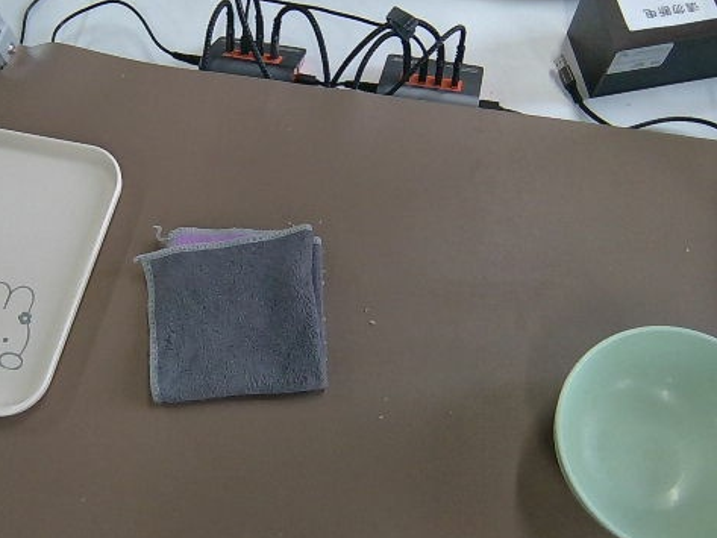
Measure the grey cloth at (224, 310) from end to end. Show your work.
Real span ≈ 12.4 cm
Edge pixels: (149, 317), (321, 303)
Span in the image = sqrt((321 - 149)^2 + (317 - 303)^2) = 173 px
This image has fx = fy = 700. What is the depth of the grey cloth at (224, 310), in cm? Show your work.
Depth = focal length * real span / span in the image = 700 * 12.4 / 173 = 50.2 cm
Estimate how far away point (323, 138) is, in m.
0.556
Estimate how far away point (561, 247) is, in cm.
50.6
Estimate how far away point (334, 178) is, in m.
0.543
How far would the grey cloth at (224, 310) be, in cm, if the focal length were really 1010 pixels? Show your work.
Depth = focal length * real span / span in the image = 1010 * 12.4 / 173 = 72.4 cm
